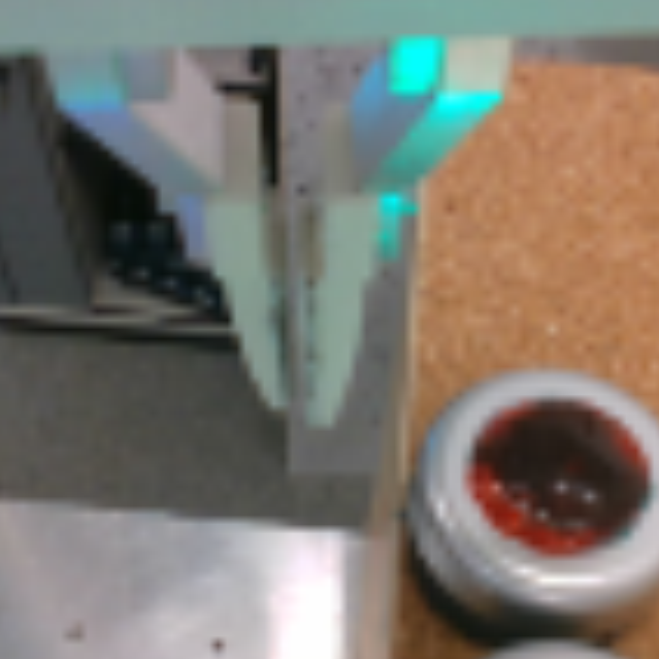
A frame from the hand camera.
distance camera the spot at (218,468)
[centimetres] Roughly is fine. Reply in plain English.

It's 175 cm away.

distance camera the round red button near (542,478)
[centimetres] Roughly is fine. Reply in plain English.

It's 23 cm away.

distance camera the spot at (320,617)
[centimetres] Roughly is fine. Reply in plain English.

It's 70 cm away.

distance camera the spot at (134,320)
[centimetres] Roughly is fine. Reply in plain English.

It's 186 cm away.

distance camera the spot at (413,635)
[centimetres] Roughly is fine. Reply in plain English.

It's 25 cm away.

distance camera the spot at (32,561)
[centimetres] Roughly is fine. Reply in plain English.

It's 72 cm away.

